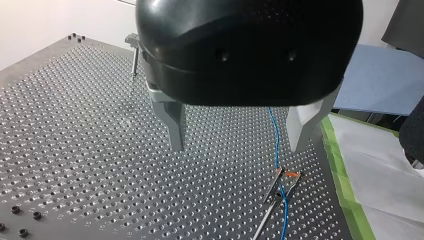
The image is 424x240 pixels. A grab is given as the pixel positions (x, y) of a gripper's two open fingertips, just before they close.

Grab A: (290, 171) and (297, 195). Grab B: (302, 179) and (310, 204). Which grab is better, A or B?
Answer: A

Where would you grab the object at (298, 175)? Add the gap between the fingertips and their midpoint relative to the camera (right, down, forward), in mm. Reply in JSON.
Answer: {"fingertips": [[289, 182], [301, 189]], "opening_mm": 28, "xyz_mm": [163, 116, 622]}

